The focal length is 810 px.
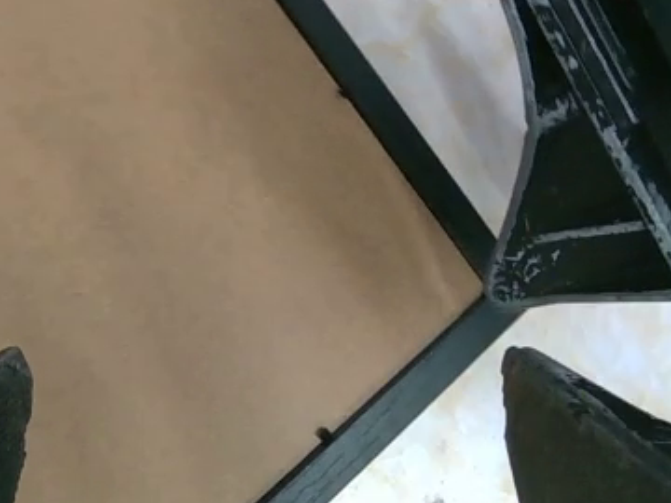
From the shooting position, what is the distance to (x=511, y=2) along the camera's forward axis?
0.22 metres

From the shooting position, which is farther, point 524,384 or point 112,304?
point 112,304

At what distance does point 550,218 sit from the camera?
0.26 m

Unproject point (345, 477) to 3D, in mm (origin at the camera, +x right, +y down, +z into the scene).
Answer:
(3, 80, 284)

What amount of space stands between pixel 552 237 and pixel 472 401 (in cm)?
8.9

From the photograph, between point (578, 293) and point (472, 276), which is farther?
point (472, 276)

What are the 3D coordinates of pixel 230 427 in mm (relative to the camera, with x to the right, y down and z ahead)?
(-37, 61, 275)

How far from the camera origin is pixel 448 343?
313 mm

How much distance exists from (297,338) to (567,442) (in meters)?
0.18

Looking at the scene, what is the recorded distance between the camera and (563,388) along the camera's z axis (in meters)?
0.12

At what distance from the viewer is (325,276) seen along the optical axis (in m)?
0.30

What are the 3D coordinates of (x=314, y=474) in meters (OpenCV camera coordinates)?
(-0.008, 0.077, 0.279)

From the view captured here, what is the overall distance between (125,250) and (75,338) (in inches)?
1.39

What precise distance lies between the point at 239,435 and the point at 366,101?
144 mm

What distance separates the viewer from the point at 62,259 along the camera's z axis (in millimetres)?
268

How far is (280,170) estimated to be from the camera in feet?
1.02

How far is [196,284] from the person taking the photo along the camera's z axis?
0.28 metres

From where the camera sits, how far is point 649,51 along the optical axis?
22.5 cm

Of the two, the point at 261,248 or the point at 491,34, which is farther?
the point at 491,34

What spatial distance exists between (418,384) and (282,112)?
0.12m

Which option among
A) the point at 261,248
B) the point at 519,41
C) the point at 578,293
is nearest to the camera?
the point at 519,41

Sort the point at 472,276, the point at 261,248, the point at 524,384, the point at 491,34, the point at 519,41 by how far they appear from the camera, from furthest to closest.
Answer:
1. the point at 491,34
2. the point at 472,276
3. the point at 261,248
4. the point at 519,41
5. the point at 524,384

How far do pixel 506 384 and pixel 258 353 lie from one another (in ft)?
0.48
